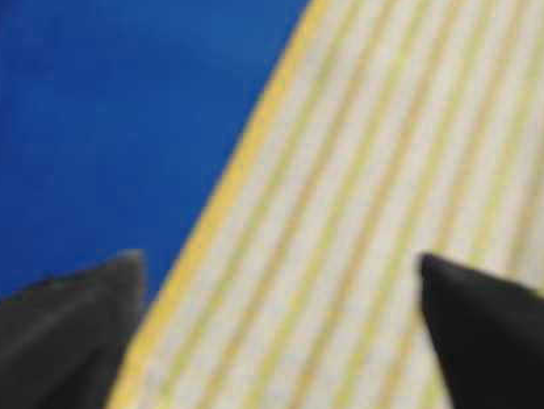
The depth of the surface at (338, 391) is 28.0 centimeters.
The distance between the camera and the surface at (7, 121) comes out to 33.1 centimeters.
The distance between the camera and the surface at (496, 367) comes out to 12.0 centimeters.
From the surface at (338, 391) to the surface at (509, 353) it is 17.2 centimeters.
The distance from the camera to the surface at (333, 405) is 27.7 centimeters.
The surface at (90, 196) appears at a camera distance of 31.5 centimeters.
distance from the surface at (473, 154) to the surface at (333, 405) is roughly 11.8 centimeters
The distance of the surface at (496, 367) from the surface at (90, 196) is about 22.1 centimeters.
